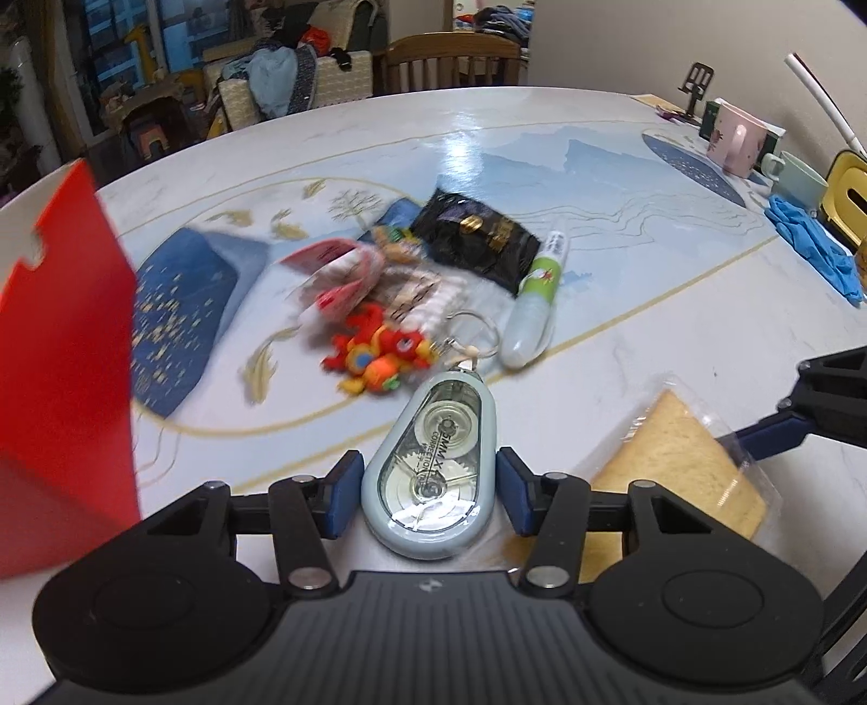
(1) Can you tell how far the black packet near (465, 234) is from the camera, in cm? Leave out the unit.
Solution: 22.7
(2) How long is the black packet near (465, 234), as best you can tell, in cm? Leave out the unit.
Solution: 7.4
